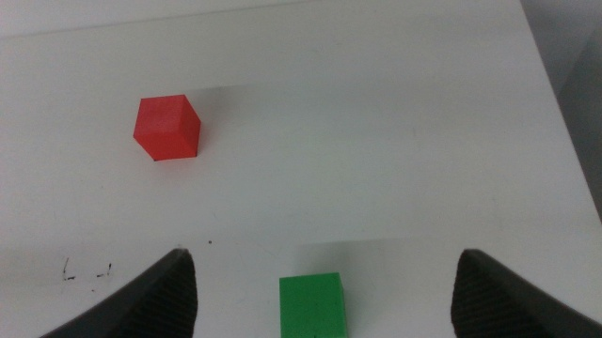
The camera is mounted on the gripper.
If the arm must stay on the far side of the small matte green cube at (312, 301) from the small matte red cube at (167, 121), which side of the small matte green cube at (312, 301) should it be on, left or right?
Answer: Right.
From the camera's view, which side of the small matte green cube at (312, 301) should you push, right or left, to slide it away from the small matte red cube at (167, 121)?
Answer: Left.
